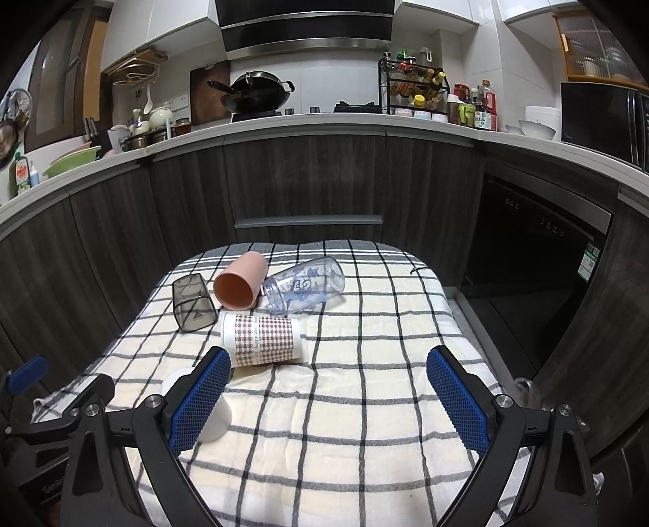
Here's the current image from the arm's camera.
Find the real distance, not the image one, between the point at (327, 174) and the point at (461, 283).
79.1 cm

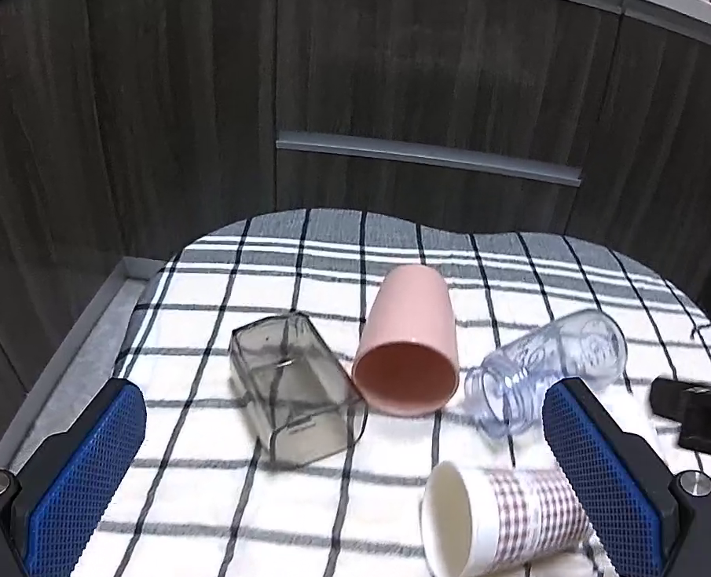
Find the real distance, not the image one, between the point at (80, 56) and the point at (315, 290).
71.3 cm

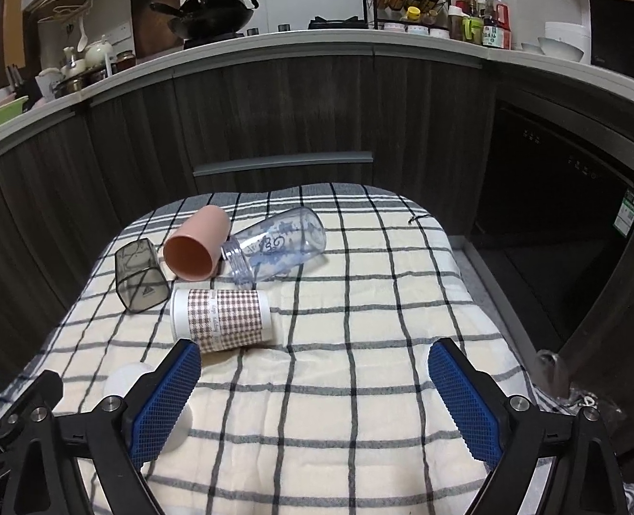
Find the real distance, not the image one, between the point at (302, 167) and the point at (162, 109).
50.2 cm

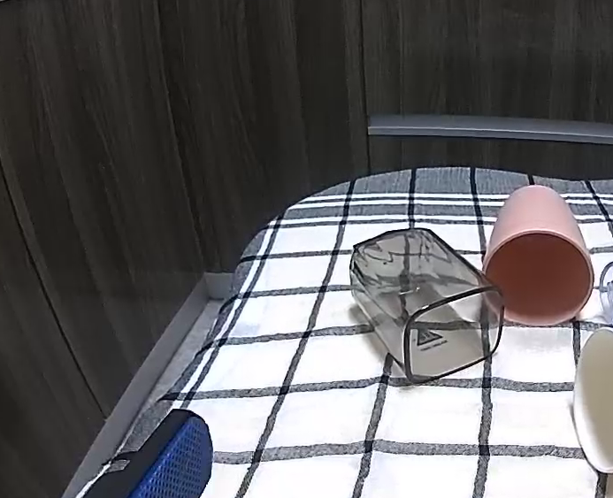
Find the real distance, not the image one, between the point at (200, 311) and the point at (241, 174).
33.8 cm

